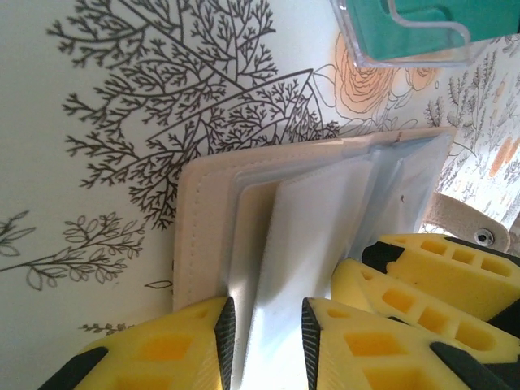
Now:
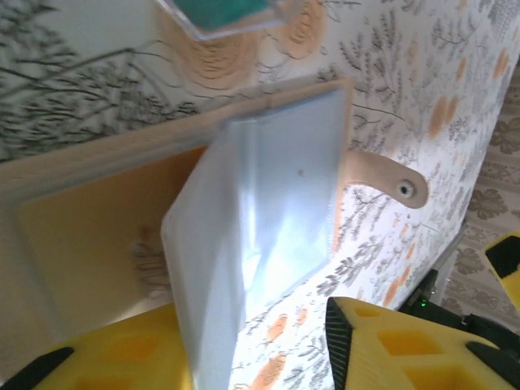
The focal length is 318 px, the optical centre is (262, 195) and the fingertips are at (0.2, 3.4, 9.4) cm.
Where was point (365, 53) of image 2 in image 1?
[465, 89]
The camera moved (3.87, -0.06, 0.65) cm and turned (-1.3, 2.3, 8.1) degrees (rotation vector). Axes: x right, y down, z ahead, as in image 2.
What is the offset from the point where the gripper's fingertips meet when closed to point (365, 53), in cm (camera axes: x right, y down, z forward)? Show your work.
Same point in image 1: (465, 89)
Lens distortion: small
Corrected for the turn = (465, 89) rotated by (1.3, -2.3, -8.1) degrees = (432, 57)
Parallax in x = 432 - 365 = 67 px
Pixels from centre = 432 - 262 = 170 px
Depth = (focal length * move right - pixels from centre * move ahead) / parallax = (318 * 3.87 - 170 * 0.65) / 67 = (1230.66 - 110.5) / 67 = 1120.16 / 67 = 16.7 cm
Right of the camera = (x - centre x) * depth / focal length = (365 - 262) * 16.7 / 318 = 5.4 cm
Down from the camera = (y - centre y) * depth / focal length = (53 - 195) * 16.7 / 318 = -7.5 cm
Offset = (right, down, depth) - fingertips = (5.4, -7.5, 16.7) - (0.2, 3.4, 9.4) = (5.2, -10.9, 7.3) cm
If I closed now, would that point be between the fingertips? no
